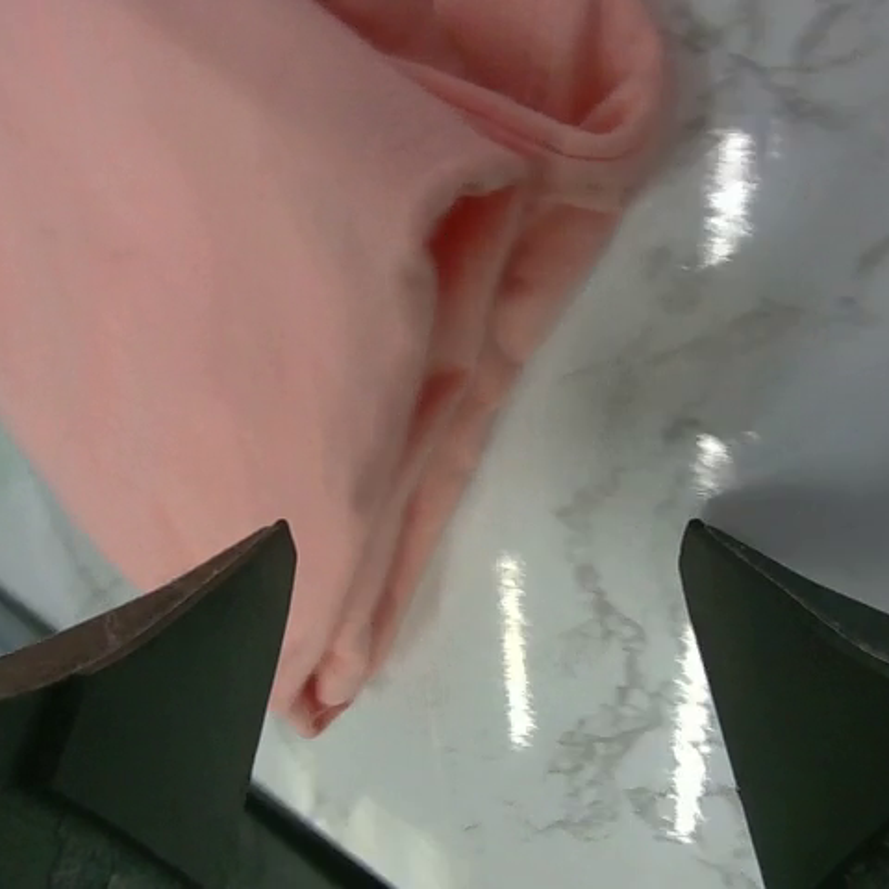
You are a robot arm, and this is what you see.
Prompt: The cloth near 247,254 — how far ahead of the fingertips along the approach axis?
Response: Close to 5.3 cm.

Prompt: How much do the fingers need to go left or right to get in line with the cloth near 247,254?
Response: My estimate is 5.3 cm to the left.

